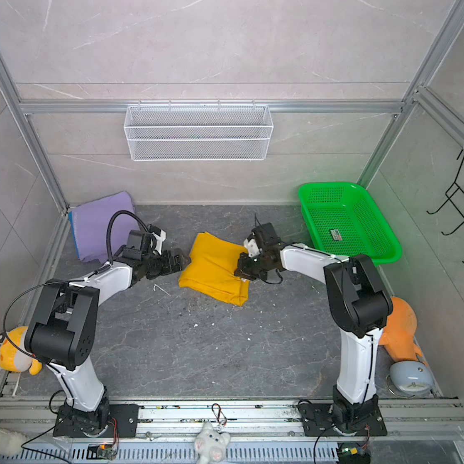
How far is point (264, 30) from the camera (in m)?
0.789
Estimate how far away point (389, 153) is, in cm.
105.2
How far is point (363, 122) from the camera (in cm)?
99.6
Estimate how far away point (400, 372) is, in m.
0.761
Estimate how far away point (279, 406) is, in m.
0.784
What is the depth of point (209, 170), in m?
1.146
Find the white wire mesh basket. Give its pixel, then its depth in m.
(150, 136), 0.900 m
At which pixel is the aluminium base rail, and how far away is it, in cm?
(157, 420), 76.2 cm
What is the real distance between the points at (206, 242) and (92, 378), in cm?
58.7
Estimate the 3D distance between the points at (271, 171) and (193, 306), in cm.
58.0
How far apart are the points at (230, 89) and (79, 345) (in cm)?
79.7
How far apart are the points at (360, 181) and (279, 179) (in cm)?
31.2
